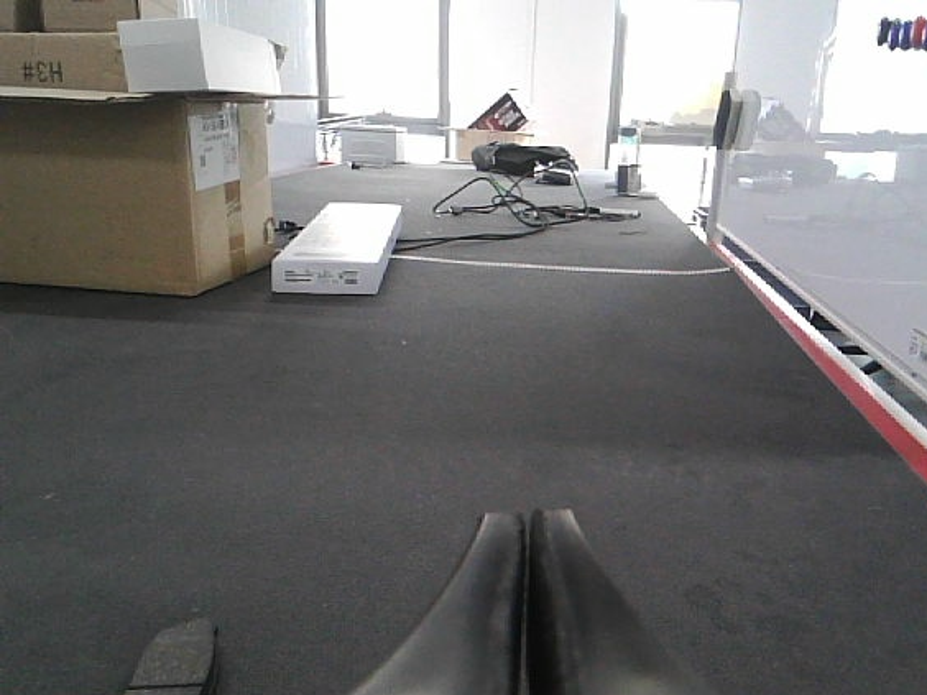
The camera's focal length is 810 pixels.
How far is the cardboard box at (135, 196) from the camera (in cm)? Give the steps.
Actual size ≈ 24.1 cm
Edges: (132, 289), (140, 99)
Size in the image = √((140 - 132)² + (289 - 99)²) = 190 px
Distance from the camera = focal length · actual size / size in the image = 810 · 24.1 / 190 = 102.7 cm
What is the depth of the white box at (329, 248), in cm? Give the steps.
Actual size ≈ 15.3 cm
Edges: (286, 248), (392, 248)
Size in the image = 392 - 286 = 106 px
Distance from the camera = focal length · actual size / size in the image = 810 · 15.3 / 106 = 116.9 cm
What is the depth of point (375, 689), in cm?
7.8
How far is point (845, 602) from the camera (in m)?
0.462
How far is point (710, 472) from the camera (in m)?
0.620
